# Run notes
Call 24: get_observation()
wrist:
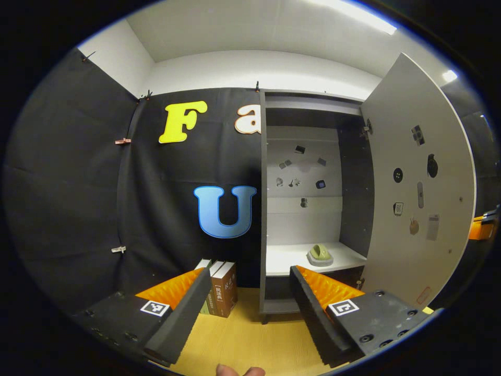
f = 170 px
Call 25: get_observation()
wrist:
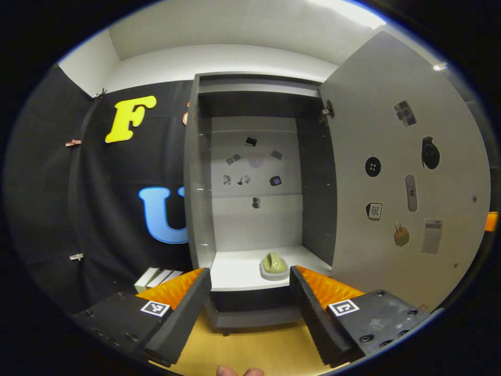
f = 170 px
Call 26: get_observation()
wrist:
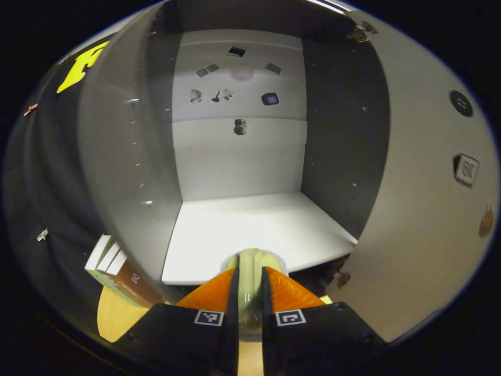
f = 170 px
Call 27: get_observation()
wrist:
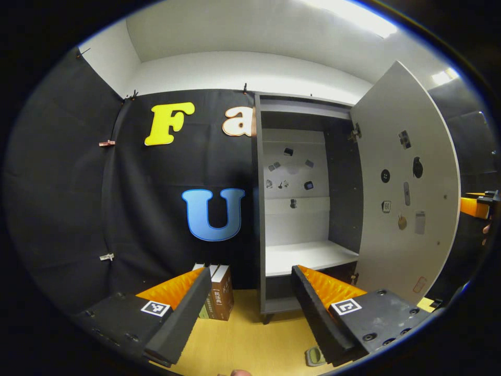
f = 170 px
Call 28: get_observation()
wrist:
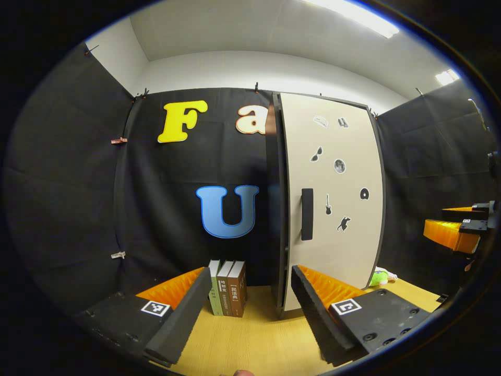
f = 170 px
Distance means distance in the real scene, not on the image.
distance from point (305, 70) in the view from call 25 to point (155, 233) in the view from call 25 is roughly 62.6 inches
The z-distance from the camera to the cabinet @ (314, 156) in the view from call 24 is 29.4 inches.
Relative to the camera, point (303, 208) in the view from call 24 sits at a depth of 28.5 inches.
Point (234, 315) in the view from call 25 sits 15.0 inches from the camera.
